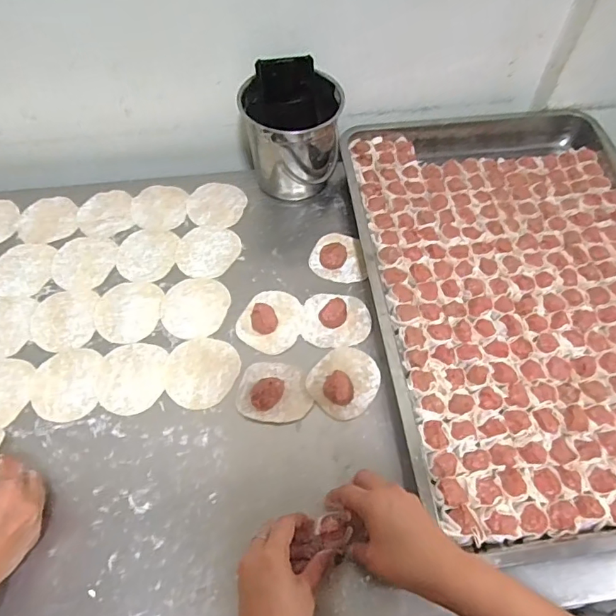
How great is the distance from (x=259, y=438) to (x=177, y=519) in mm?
110

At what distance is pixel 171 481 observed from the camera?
0.508 meters

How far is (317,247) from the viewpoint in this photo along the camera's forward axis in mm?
670

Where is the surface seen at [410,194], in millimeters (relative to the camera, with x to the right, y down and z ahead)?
(139, -154, 677)

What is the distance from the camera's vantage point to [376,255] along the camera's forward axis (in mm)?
623

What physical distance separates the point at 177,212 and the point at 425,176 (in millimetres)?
352

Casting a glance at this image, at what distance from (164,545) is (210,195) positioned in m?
0.464

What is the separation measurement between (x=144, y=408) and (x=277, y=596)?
25.0 cm

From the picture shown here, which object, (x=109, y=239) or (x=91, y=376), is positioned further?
(x=109, y=239)

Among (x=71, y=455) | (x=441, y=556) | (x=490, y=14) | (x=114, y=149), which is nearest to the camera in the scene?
(x=441, y=556)

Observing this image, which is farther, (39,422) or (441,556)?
(39,422)

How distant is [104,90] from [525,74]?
60.2 cm

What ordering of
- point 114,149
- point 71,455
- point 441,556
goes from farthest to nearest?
point 114,149 → point 71,455 → point 441,556

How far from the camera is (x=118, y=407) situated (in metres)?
0.547

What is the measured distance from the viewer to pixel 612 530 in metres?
0.465

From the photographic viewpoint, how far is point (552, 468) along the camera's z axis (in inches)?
19.02

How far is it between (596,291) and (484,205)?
178 mm

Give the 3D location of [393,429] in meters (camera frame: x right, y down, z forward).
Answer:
(0.093, 0.132, 0.544)

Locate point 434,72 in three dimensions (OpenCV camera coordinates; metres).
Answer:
(0.185, -0.343, 0.725)

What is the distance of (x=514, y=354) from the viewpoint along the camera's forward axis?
555 millimetres

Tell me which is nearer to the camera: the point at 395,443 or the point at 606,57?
the point at 395,443

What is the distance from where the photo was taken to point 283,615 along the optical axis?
0.383m

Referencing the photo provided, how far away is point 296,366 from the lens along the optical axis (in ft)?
1.885
